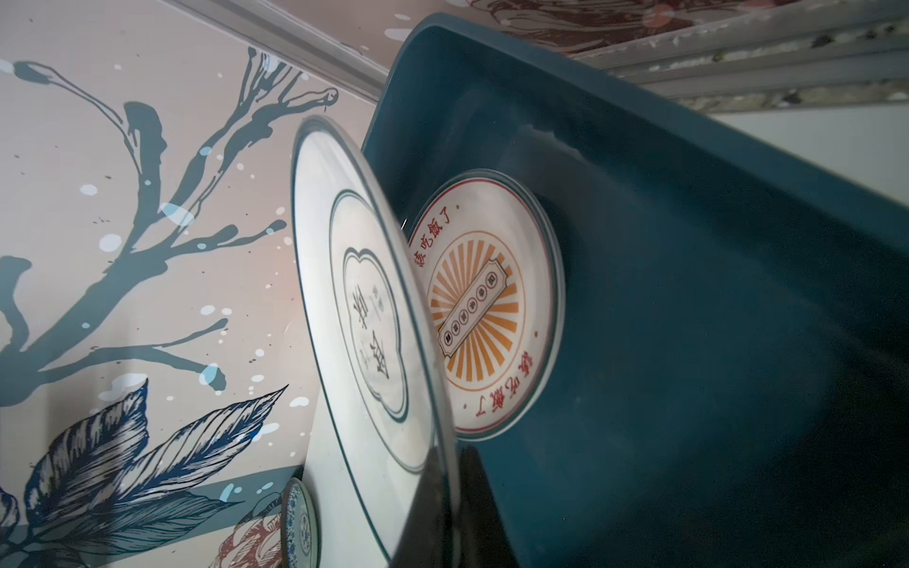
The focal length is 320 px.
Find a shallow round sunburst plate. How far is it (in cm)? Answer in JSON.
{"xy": [484, 245], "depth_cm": 22.7}
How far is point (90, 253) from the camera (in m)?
0.334
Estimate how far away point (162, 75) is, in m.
0.325
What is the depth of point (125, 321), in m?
0.367
